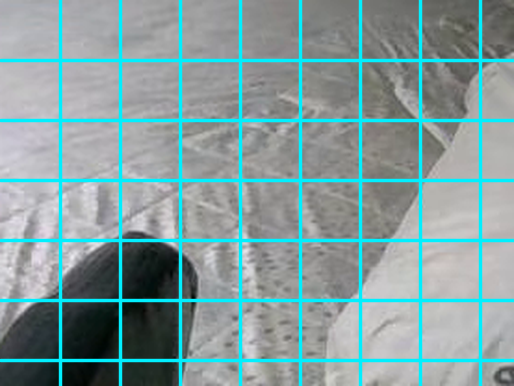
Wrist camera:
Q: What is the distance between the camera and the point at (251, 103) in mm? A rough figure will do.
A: I'd say 1030 mm.
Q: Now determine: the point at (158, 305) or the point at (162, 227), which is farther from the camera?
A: The point at (162, 227) is further away.
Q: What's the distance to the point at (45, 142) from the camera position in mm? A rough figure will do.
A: 951 mm, roughly.
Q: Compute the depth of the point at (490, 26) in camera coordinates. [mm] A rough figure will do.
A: It's 1238 mm away.
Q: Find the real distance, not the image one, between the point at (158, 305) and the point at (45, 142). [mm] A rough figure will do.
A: Around 894 mm.
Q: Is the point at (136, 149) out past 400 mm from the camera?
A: Yes
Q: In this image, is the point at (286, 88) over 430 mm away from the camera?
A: Yes
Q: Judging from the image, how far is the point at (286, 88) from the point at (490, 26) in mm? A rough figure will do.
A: My estimate is 408 mm.
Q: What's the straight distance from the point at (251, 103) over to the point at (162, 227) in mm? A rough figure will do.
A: It comes to 305 mm.
